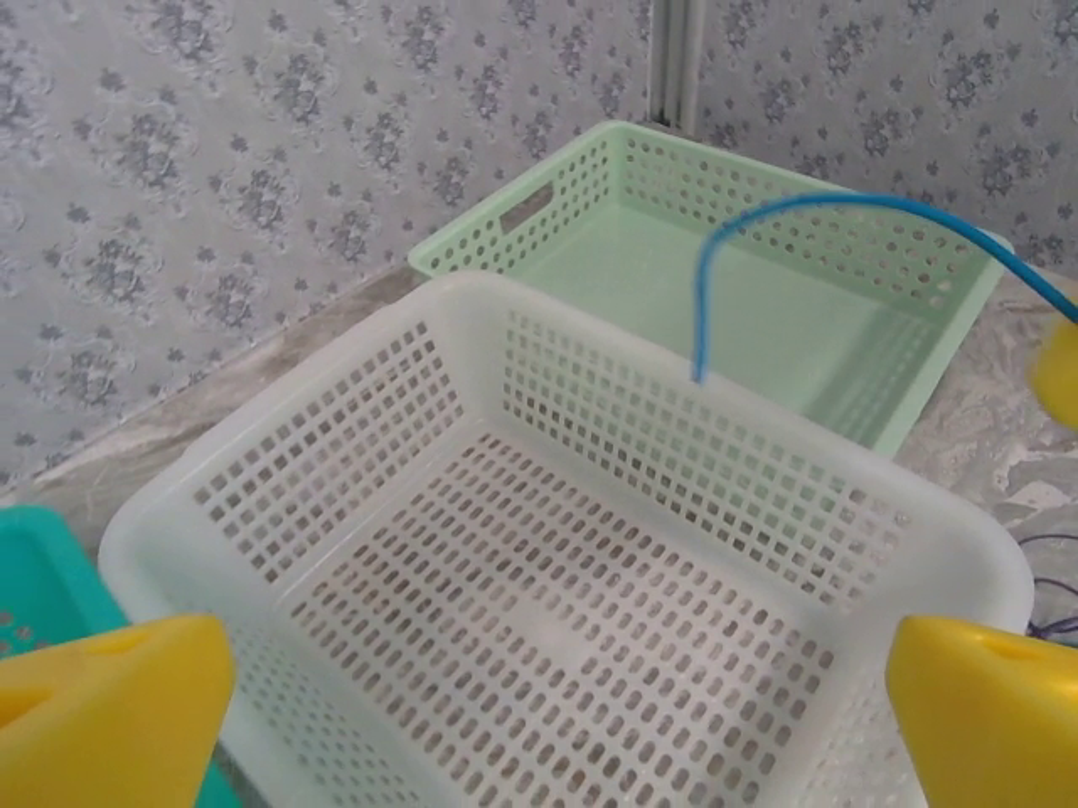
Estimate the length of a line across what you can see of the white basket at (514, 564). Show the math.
Physical span ≈ 39.7 cm
Opposite edges: (105, 539), (1013, 542)
Span in the image = √((1013 − 105)² + (542 − 539)²) = 908 px
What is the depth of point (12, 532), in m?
0.31
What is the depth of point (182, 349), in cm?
52.3
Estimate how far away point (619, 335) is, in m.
0.37
